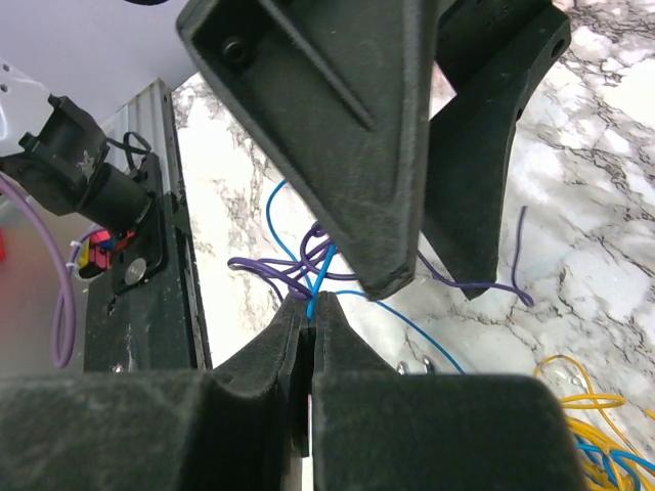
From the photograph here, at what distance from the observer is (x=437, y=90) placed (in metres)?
0.339

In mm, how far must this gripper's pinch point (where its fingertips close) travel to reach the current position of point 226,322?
198

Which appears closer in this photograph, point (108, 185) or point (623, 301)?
point (623, 301)

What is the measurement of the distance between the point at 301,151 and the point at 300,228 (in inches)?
9.42

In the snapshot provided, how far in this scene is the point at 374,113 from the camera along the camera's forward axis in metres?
0.090

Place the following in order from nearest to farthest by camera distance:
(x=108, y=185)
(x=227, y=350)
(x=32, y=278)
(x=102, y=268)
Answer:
(x=227, y=350) < (x=108, y=185) < (x=102, y=268) < (x=32, y=278)

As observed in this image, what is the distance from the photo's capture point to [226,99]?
0.100 meters

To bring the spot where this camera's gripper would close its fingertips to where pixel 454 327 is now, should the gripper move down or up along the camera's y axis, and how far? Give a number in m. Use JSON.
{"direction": "down", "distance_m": 0.028}

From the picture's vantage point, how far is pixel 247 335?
0.311 m

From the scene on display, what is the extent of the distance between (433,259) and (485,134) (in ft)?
0.372

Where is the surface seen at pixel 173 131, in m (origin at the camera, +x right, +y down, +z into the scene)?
(-0.210, -0.156, 0.535)

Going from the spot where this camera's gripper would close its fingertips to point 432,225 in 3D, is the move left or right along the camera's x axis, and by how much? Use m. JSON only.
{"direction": "right", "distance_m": 0.051}

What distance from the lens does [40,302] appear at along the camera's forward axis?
0.479 metres

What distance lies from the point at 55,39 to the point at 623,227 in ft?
2.308

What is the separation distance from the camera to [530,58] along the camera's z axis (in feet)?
0.533

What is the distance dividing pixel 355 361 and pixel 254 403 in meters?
0.042

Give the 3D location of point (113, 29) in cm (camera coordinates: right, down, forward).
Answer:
(-31.1, -31.3, 56.9)

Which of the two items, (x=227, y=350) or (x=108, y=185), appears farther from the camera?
(x=108, y=185)

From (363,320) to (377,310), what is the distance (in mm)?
11

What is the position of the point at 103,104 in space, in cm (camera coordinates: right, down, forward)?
(-36.5, -23.0, 64.1)

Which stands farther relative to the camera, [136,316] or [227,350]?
[136,316]

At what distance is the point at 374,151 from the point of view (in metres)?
0.090

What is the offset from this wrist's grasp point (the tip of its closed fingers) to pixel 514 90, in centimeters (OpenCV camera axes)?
(8.2, -8.4, 1.4)

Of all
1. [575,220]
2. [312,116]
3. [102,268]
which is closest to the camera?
[312,116]

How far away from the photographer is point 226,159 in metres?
0.440

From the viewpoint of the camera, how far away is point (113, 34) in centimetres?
57.3

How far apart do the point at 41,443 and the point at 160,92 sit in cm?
68.5
